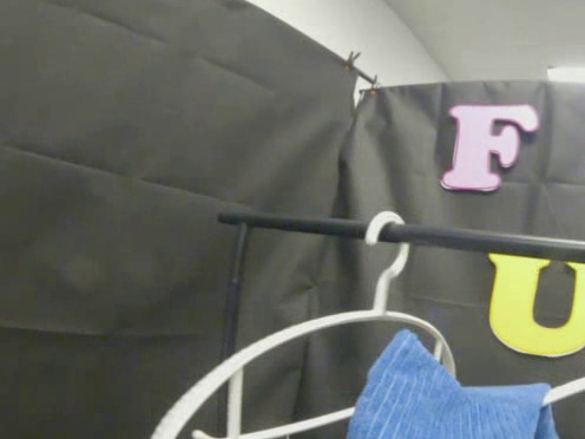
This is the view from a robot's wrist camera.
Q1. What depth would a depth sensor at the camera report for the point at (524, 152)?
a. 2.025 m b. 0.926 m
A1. b

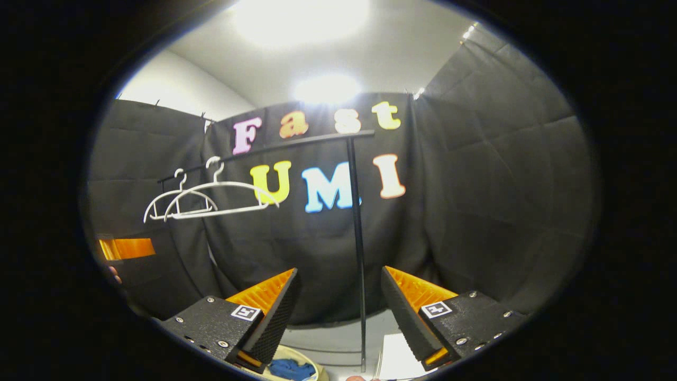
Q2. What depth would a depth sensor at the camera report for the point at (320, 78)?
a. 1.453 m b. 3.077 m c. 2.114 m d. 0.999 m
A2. c

